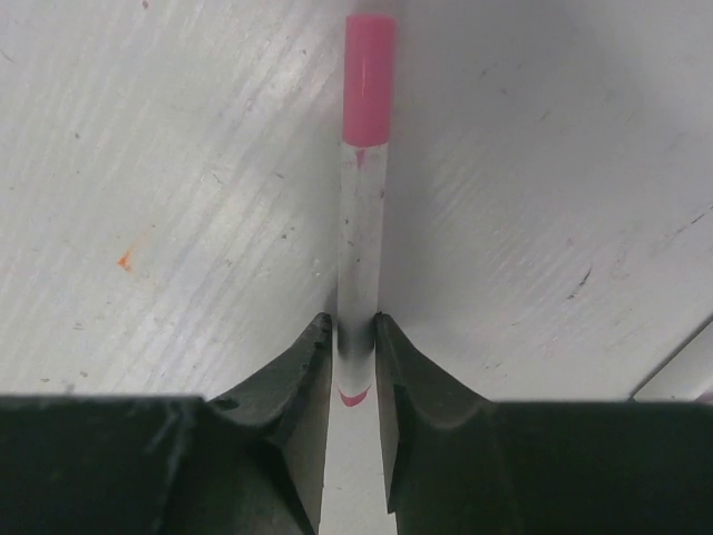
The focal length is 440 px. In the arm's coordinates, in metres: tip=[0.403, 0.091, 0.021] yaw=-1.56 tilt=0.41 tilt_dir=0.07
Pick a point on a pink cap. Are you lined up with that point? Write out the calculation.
Pink cap: pixel (370, 32)
Going straight down, the gripper lands at: (354, 321)
Error right in the image ≈ 0.005 m
Error up in the image ≈ 0.088 m
Image right, in the arm's axes = (cos(yaw), sin(yaw)) = (cos(-1.56), sin(-1.56)) = (0.011, -1.000)
Image up, in the arm's axes = (-sin(yaw), cos(yaw)) = (1.000, 0.011)
Move = error right × image right + error up × image up = 0.005 × (0.011, -1.000) + 0.088 × (1.000, 0.011) = (0.088, -0.004) m
Target = tip + move = (0.403, 0.091) + (0.088, -0.004) = (0.491, 0.087) m
Distance to move = √(0.088² + (-0.004)²) = 0.088 m
Lined up (within 0.02 m)? 0.088 ≥ 0.02, so no
